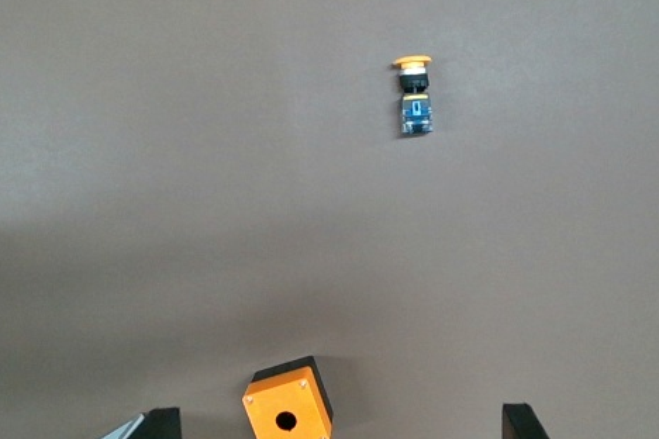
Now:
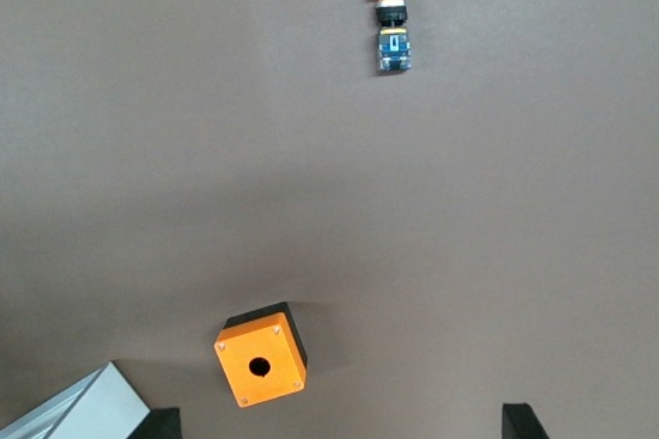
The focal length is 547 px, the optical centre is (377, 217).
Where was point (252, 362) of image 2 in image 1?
[279, 416]
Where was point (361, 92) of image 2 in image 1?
[385, 153]
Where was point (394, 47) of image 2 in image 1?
[417, 111]
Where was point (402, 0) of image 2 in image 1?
[423, 68]
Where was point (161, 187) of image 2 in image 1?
[195, 245]
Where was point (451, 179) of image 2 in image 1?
[473, 235]
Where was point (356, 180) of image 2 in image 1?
[381, 237]
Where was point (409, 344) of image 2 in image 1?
[433, 398]
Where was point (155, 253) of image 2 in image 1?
[188, 308]
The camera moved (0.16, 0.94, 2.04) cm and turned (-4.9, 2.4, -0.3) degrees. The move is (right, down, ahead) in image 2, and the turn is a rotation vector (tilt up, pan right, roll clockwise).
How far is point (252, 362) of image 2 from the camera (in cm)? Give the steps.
Match in image 1: (279, 416)
Lens distortion: small
With the camera's turn undone = (279, 416) rotated by (4.9, -2.4, 0.3) degrees = (257, 365)
Disparity in x = 257 − 252 = 5 px, too small to triangulate
Depth ≈ 56.5 cm
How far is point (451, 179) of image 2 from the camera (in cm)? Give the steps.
Match in image 1: (473, 235)
Lens distortion: small
With the camera's turn undone = (473, 235) rotated by (4.9, -2.4, 0.3) degrees = (450, 189)
Disparity in y = 189 − 179 = 10 px
Pixels from centre = 189 − 217 = -28 px
Depth = (focal length × move down − pixels from centre × move ahead) / disparity = (547 × 0.94 − (-28) × 2.04) / 10 = (514.18 − (-57.12)) / 10 = 571.3 / 10 = 57.1 cm
